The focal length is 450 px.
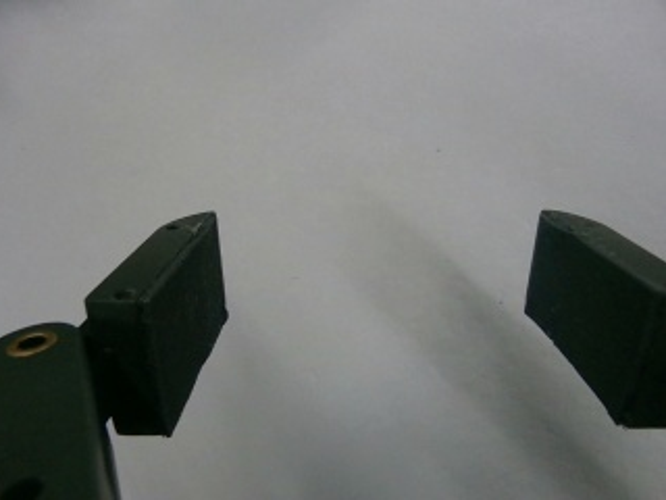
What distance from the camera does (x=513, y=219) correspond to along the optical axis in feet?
0.461

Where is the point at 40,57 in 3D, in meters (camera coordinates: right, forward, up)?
(-0.169, 0.263, 0.111)

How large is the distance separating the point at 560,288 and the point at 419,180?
0.246 ft

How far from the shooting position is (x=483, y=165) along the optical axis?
0.151 m

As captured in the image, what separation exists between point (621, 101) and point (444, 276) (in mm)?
83

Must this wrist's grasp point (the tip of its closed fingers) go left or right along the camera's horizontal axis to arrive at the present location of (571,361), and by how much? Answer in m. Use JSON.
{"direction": "right", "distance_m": 0.036}

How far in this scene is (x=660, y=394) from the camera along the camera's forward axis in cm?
7.2

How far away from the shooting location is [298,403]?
0.455 ft

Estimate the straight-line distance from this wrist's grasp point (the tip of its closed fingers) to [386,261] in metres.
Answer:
0.037

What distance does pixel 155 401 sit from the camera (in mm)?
75

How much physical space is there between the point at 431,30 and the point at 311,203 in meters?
0.088

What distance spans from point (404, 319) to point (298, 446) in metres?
0.049

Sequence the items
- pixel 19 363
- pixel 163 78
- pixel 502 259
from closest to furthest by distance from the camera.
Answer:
1. pixel 19 363
2. pixel 502 259
3. pixel 163 78

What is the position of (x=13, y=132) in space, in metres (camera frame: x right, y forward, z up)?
(-0.169, 0.242, 0.062)

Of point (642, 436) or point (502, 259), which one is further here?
point (502, 259)

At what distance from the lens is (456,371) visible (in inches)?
5.03

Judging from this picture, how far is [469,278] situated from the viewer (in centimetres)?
13.8

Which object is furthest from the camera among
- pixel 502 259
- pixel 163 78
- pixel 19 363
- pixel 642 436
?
pixel 163 78

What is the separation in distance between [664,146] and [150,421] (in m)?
0.157

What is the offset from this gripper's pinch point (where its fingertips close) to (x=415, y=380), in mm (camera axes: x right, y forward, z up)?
(12, 19, -29)

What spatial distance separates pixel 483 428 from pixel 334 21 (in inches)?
6.85

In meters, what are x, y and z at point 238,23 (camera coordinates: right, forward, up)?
(-0.046, 0.220, 0.110)

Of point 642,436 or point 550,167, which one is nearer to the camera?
point 642,436

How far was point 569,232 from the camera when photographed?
88 millimetres

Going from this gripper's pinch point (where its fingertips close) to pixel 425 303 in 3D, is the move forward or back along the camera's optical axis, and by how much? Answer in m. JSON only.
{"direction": "forward", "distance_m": 0.027}

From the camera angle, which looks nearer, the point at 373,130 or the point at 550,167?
the point at 550,167

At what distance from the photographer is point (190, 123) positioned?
0.203m
